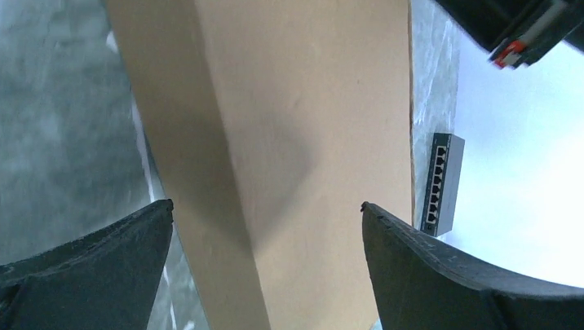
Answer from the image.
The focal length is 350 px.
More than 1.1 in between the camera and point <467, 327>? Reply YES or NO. YES
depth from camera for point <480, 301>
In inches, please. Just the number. 2.4
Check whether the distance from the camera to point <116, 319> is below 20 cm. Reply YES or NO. YES
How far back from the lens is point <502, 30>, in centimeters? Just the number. 22.9
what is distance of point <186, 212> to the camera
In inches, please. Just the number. 6.9
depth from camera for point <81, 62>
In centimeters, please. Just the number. 14.1
